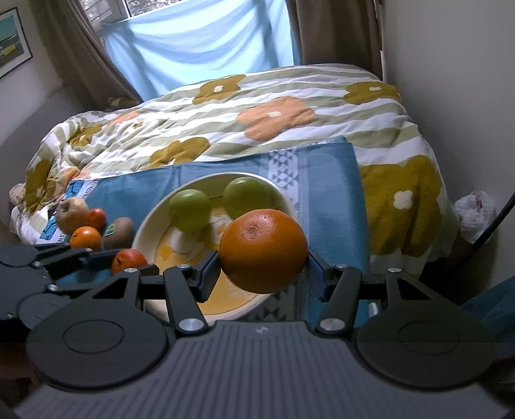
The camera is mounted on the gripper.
Q: Which of the small red tomato located at (127, 258) or the kiwi could a straight wire from the camera reach using the shorter length?
A: the small red tomato
Q: In a nearest-first ordering of the small orange located at (263, 246) and the kiwi by distance from the camera, would placing the kiwi second be wrong or correct?
A: correct
Q: If the small orange located at (263, 246) slid into the small red tomato located at (127, 258), which way would the small red tomato located at (127, 258) get knocked from the camera's view, left or right?
A: left
Q: Does nudging the small red tomato located at (127, 258) toward the left edge of the picture mean closing in on the small orange located at (263, 246) sideways?
A: no
Q: If the kiwi were shoved to the left across the picture, would it head toward the middle or the edge?
A: the edge
Q: If we cropped this photo down to only its left half, would the kiwi still be in it?
A: yes
